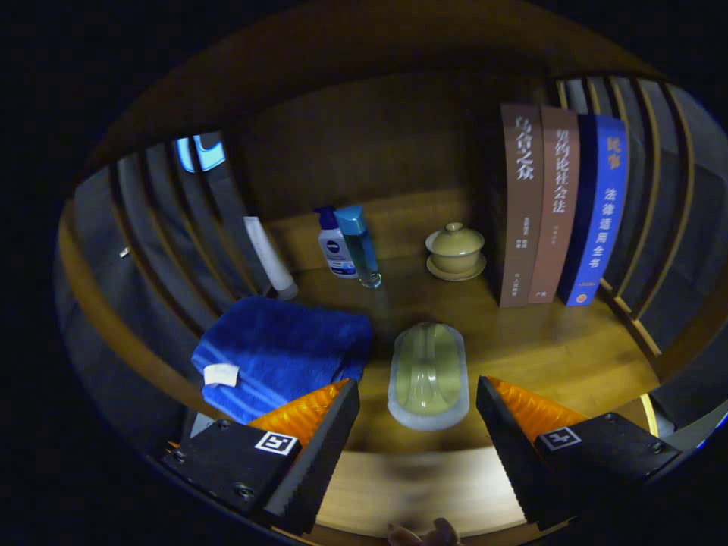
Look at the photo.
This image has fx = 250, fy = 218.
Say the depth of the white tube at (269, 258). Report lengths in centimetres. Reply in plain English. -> The depth is 36.4 centimeters.
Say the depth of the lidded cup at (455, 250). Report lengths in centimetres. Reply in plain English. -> The depth is 29.8 centimeters.
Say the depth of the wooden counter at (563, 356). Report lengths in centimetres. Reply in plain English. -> The depth is 17.9 centimeters.
